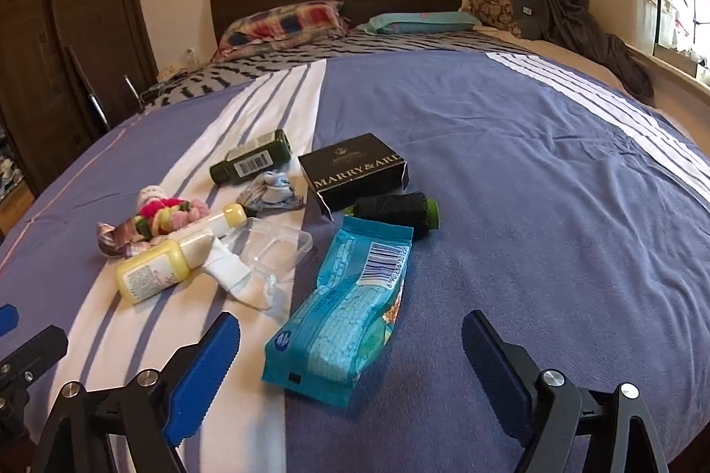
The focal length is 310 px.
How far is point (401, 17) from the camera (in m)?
1.15
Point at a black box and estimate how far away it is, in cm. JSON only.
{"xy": [358, 167], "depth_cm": 22.5}
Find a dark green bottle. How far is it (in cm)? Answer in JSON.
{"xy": [270, 151], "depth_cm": 26.7}
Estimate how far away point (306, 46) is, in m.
1.17
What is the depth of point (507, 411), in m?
0.07
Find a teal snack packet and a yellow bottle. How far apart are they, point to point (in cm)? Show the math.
Teal snack packet: pixel (319, 355), depth ≈ 11.1 cm
Yellow bottle: pixel (165, 265), depth ≈ 17.9 cm
Difference across the image ≈ 11.5 cm
Depth difference = 17.9 - 11.1 = 6.8 cm
Distance = sqrt(difference across the image^2 + depth difference^2) = sqrt(11.5^2 + 6.8^2) = 13.4 cm
